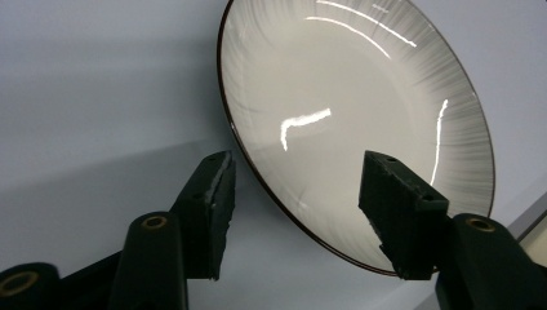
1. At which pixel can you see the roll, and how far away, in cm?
not in this picture
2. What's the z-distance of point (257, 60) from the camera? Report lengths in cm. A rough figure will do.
15
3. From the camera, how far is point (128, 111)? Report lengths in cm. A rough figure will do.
12
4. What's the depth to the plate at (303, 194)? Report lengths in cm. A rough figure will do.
14
